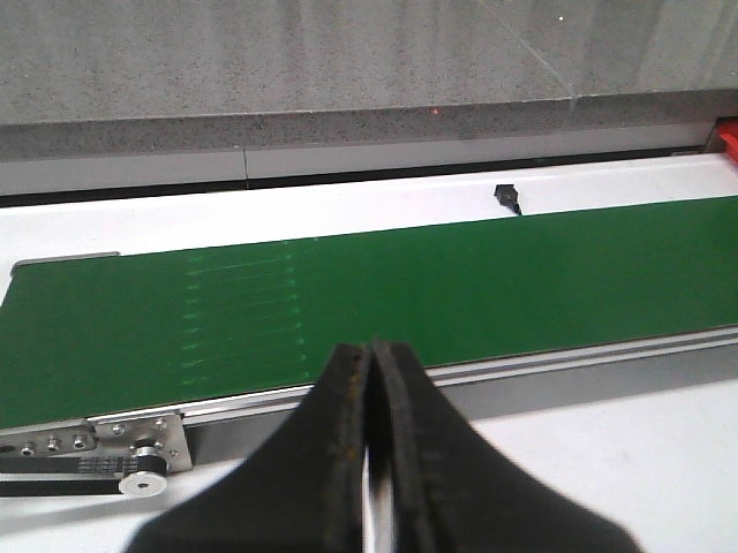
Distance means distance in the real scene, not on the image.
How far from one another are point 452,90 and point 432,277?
11.03 inches

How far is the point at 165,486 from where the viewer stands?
1.153ft

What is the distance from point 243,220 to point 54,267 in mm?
201

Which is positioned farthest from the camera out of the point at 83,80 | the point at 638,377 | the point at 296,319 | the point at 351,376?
the point at 83,80

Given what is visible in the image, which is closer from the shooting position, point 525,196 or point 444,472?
point 444,472

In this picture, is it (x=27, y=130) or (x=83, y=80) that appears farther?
(x=83, y=80)

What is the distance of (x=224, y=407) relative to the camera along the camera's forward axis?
1.188 ft

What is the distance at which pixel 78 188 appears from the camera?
61.5 cm

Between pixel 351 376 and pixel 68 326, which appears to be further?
pixel 68 326

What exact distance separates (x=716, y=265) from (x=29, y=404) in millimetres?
511

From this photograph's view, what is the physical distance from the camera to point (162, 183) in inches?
24.77

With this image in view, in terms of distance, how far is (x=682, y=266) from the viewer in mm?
465

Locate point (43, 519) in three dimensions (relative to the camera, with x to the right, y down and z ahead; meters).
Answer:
(-0.208, 0.171, 0.362)

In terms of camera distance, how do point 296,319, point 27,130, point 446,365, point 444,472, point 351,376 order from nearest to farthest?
point 444,472, point 351,376, point 446,365, point 296,319, point 27,130

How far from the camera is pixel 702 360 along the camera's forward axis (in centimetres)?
48.2

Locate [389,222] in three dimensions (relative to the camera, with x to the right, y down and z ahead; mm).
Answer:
(21, -30, 608)

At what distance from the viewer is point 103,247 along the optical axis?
0.561 metres

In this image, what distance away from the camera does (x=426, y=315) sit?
1.360 feet

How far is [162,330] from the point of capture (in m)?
0.396

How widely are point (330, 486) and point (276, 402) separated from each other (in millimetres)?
315

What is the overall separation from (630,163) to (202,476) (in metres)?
0.611

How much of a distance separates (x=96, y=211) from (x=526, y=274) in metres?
0.447

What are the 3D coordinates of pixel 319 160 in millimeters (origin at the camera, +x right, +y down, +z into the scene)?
(-57, -103, 643)
